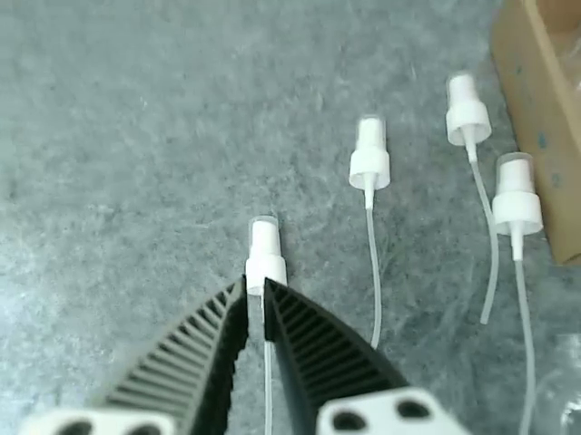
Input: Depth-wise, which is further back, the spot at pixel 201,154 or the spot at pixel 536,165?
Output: spot at pixel 201,154
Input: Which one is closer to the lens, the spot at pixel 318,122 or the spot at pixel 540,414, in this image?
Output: spot at pixel 540,414
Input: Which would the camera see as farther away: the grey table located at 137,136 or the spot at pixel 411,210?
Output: grey table located at 137,136
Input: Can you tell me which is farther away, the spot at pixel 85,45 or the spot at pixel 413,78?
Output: spot at pixel 85,45
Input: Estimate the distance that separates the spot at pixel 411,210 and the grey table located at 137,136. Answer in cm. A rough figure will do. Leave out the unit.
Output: 20
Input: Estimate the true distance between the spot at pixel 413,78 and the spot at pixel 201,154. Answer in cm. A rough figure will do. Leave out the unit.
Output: 16
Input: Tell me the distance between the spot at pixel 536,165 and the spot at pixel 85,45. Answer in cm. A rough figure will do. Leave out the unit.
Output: 37
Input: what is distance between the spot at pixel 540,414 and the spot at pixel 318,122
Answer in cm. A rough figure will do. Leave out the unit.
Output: 21
